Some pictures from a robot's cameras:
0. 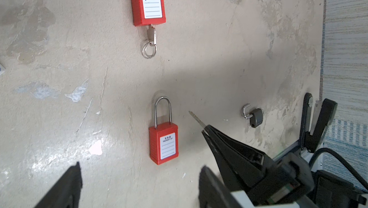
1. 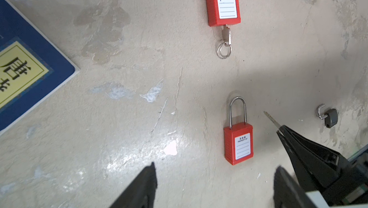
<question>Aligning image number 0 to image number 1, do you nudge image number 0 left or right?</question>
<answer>Right.</answer>
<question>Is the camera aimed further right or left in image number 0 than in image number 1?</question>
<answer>Right.</answer>
